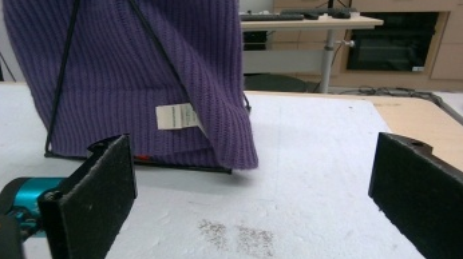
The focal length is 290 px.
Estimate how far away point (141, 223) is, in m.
0.21
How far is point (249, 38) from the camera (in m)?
2.64
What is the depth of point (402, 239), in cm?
18.6
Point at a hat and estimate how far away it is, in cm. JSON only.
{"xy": [133, 71], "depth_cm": 24.6}
